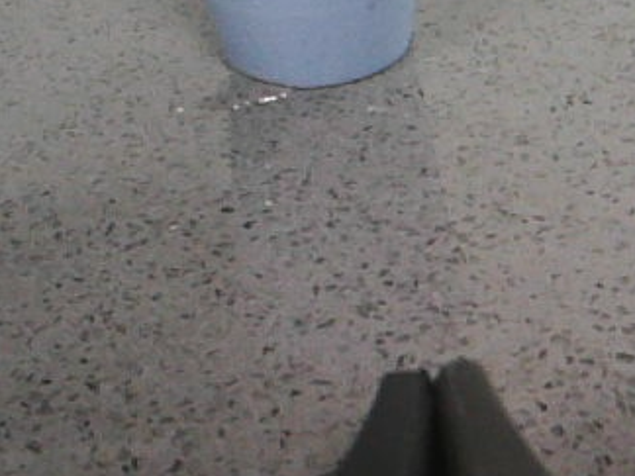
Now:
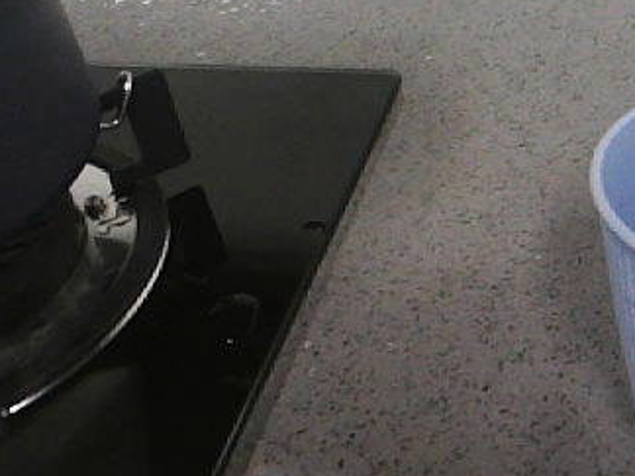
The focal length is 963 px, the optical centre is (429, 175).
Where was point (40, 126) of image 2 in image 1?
out of view
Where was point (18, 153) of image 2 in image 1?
out of view
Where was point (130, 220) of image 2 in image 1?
out of view
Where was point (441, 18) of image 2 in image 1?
out of view
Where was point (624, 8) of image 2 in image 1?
out of view
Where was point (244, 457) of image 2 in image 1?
out of view
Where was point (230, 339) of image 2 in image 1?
out of view
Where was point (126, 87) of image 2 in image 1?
out of view
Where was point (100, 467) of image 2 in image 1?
on the gripper
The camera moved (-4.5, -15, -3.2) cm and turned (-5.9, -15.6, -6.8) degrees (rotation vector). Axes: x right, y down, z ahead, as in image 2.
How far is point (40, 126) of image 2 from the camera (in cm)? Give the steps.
Match in image 1: out of view, so can't triangulate
Estimated depth: about 32.9 cm
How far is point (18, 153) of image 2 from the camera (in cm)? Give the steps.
Match in image 1: out of view, so can't triangulate
Estimated depth: about 32.0 cm
